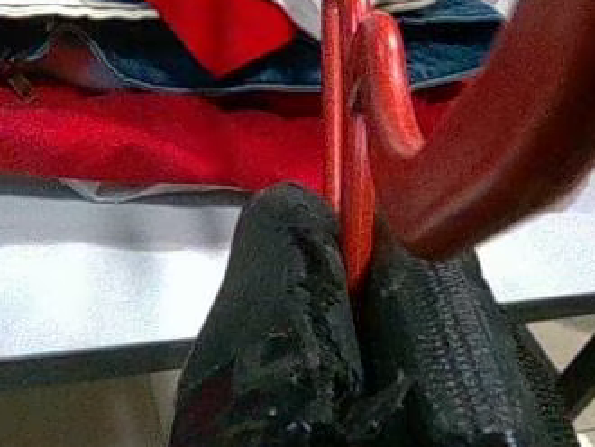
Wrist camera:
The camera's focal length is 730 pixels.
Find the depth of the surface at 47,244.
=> 24.0 centimetres
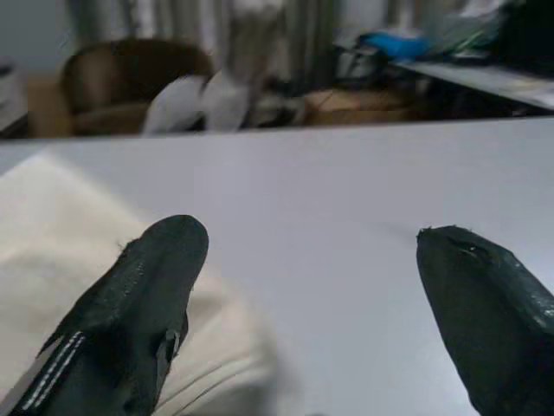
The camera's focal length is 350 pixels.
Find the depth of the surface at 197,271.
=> 9.8 centimetres
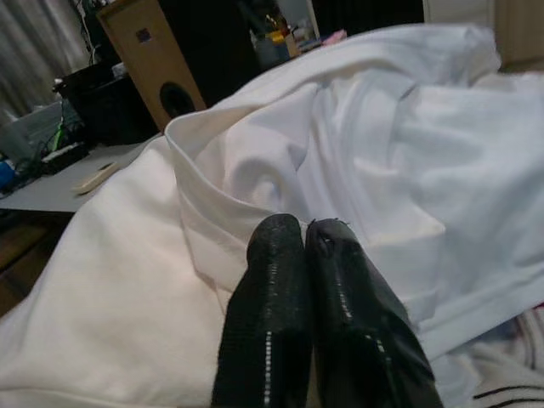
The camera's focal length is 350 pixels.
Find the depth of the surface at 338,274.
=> 6.9 centimetres
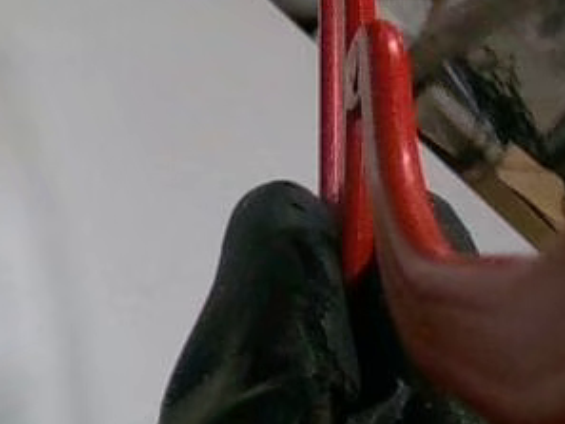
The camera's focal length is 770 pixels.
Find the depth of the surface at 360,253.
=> 7.7 centimetres
